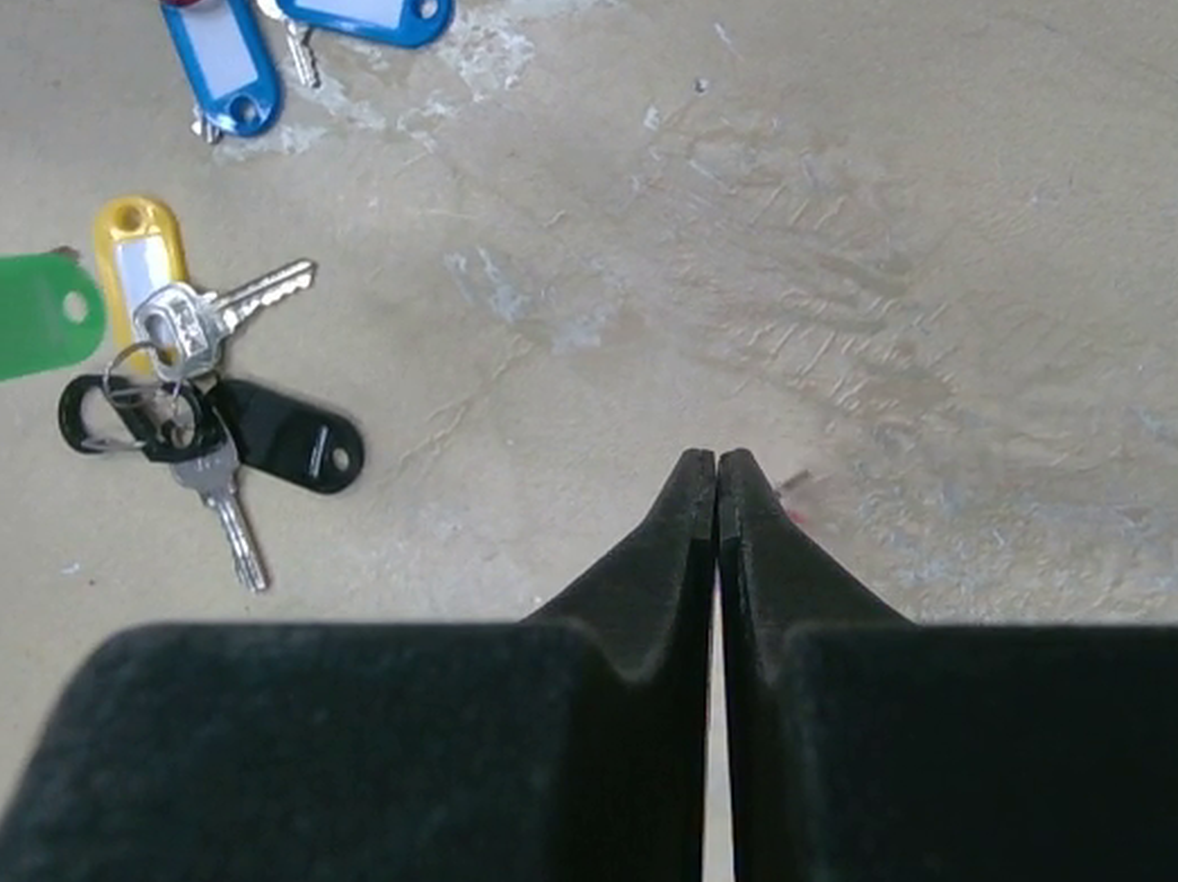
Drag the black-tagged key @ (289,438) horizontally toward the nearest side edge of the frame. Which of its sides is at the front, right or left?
left
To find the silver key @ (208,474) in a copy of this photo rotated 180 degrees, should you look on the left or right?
right
